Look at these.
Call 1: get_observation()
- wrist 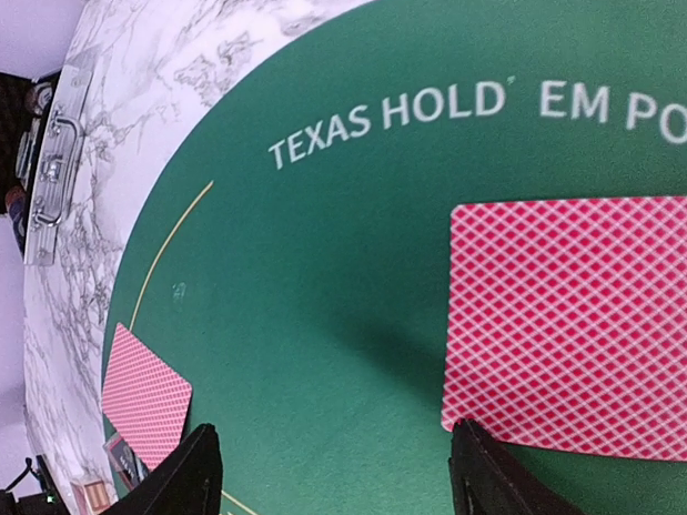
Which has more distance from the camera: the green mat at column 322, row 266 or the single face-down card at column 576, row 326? The green mat
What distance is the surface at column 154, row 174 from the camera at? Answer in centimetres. 19.5 centimetres
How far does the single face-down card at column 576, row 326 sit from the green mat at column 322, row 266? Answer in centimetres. 7.9 centimetres
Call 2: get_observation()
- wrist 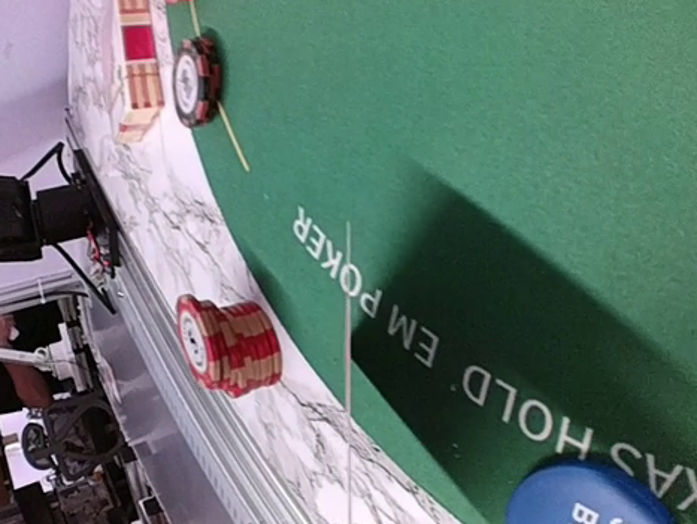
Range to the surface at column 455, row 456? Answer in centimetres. 13.4 centimetres
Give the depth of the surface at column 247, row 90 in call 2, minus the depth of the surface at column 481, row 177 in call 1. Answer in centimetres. 9.1 centimetres
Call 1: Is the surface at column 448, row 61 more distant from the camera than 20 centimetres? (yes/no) No
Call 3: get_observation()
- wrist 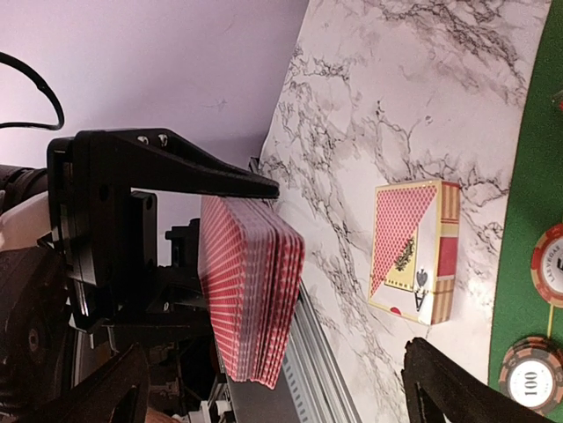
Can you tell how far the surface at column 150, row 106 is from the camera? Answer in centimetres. 46.8 centimetres
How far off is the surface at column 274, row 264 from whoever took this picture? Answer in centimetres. 9.0 centimetres
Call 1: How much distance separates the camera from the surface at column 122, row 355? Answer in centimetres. 19.9 centimetres
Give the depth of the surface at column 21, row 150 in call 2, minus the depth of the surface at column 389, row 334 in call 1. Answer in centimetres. 51.8 centimetres
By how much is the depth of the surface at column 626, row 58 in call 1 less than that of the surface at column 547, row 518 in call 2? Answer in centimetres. 3.3 centimetres
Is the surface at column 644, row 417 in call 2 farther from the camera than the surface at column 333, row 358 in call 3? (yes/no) No
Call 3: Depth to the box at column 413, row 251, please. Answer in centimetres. 18.0 centimetres
